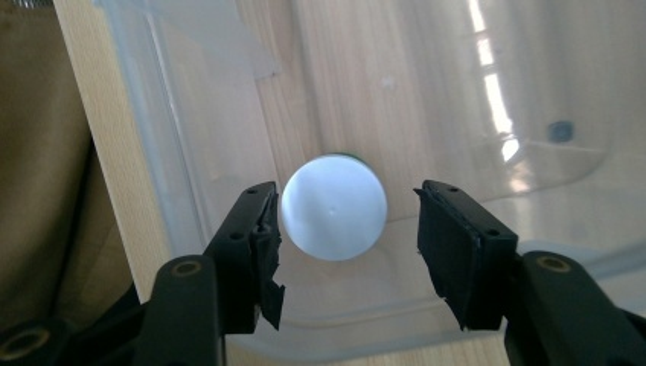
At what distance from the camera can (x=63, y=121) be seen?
0.670 feet

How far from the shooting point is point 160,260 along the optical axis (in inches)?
7.60

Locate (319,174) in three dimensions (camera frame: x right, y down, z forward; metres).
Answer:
(-0.001, -0.003, 0.123)

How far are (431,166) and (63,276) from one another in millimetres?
277

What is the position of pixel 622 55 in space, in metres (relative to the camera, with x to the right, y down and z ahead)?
(0.147, -0.063, 0.162)

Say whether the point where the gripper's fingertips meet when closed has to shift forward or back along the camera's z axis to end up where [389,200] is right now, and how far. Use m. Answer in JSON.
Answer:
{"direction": "forward", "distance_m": 0.066}

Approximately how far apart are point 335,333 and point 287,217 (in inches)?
3.89

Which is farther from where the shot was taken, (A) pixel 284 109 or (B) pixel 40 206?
(B) pixel 40 206

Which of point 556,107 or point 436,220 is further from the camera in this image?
point 556,107

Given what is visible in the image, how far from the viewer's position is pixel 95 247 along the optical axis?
24.8cm

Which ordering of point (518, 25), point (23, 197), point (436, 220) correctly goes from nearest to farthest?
point (436, 220)
point (518, 25)
point (23, 197)

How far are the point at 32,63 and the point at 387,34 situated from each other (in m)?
0.21

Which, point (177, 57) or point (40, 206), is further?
point (40, 206)

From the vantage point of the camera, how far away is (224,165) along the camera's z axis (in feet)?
0.60

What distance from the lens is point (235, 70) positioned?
0.18 m

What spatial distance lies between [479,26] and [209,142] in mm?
153

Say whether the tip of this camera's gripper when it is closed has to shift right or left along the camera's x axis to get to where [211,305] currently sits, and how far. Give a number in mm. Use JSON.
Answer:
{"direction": "left", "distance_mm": 27}

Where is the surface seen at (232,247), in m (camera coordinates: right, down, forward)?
(-0.019, 0.014, 0.070)

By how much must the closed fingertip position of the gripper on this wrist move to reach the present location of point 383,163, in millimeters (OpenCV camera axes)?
(23, -17, 64)

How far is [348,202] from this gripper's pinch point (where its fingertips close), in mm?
11

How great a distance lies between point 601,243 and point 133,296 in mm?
325

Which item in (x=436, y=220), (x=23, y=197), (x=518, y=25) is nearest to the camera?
(x=436, y=220)

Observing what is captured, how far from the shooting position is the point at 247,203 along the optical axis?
9.0 cm

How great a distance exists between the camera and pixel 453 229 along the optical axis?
0.08 m

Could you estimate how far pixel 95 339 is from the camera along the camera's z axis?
5.9cm

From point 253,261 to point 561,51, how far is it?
182mm

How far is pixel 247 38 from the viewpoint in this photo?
0.577 feet
